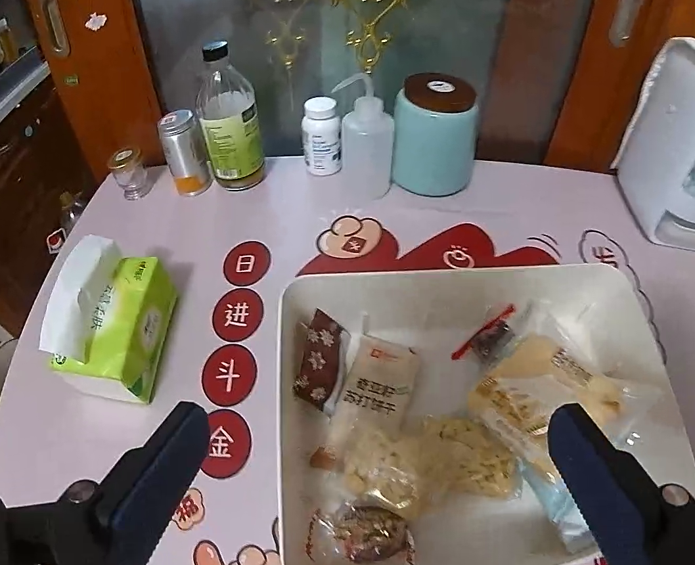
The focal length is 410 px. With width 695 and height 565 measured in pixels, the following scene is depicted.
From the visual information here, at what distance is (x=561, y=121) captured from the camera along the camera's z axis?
0.519 m

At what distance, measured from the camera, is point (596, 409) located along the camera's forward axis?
0.840ft

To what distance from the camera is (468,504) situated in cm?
28.1

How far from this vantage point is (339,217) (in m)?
0.486

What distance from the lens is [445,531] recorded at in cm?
27.0

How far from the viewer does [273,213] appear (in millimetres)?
493

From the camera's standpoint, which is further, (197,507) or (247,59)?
(247,59)

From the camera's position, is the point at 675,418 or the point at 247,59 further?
the point at 247,59

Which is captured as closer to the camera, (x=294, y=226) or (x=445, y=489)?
(x=445, y=489)

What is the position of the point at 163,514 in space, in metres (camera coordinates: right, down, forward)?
(-0.044, 0.053, 0.076)

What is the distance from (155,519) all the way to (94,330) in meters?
0.300

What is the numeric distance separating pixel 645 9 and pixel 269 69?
1.766 feet

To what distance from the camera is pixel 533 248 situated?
0.452m

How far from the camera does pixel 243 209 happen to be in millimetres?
499

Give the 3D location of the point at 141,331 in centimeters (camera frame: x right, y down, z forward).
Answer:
(-18.9, 4.3, 33.4)

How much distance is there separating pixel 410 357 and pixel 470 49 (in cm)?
41.2

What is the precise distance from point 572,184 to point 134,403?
63.3 centimetres

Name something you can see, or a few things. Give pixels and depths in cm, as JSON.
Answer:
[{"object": "green tissue pack", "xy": [115, 320], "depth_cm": 31.9}, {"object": "round nut bar", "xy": [368, 531], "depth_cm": 25.2}, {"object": "brown flower-print packet", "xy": [320, 363], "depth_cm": 33.0}, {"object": "white square tray", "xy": [443, 284], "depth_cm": 33.4}, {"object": "beige cracker packet", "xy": [378, 386], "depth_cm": 33.6}, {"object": "large cream bag", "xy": [548, 380], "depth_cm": 28.1}]
